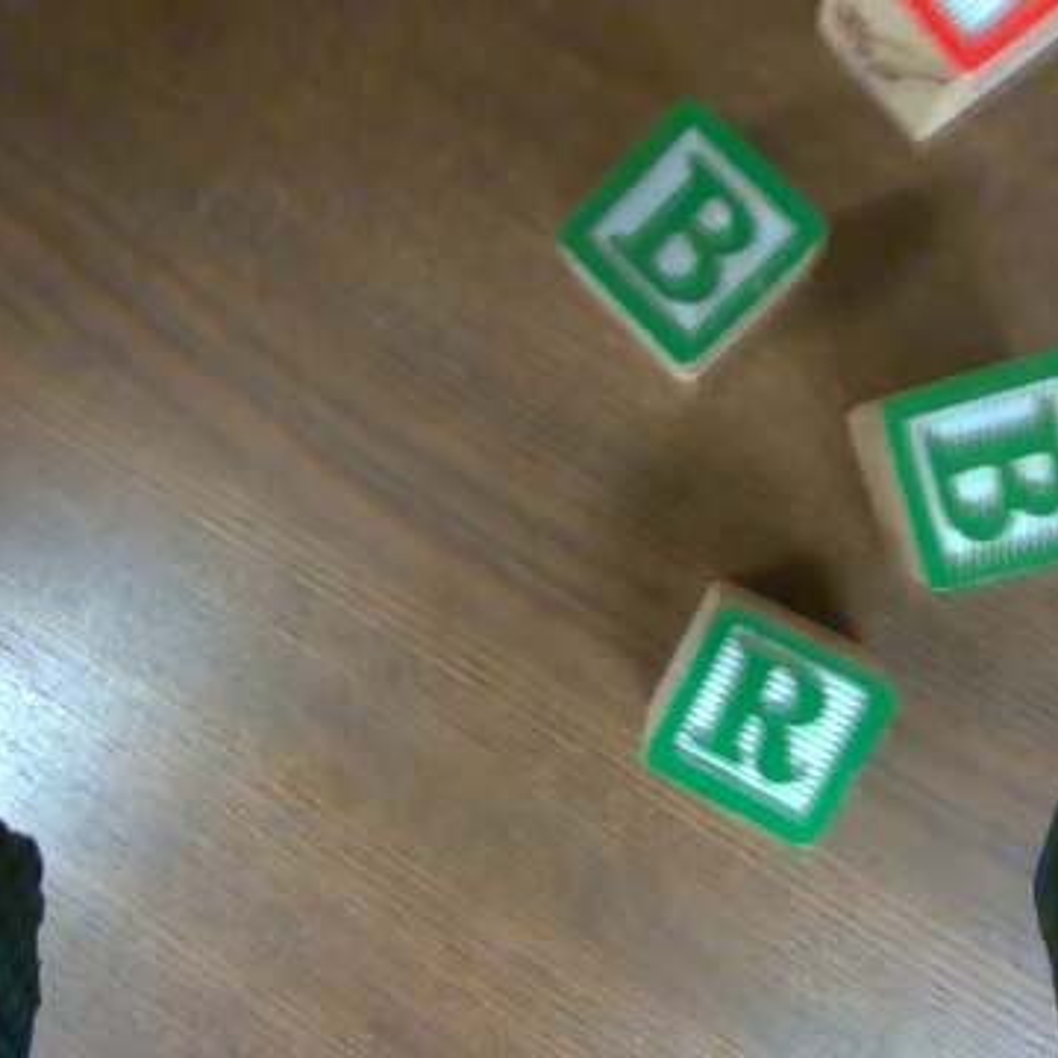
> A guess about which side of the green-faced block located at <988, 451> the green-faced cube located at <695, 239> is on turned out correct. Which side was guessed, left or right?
left
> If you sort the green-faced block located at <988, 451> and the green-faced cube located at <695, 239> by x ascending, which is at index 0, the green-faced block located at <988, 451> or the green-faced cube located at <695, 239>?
the green-faced cube
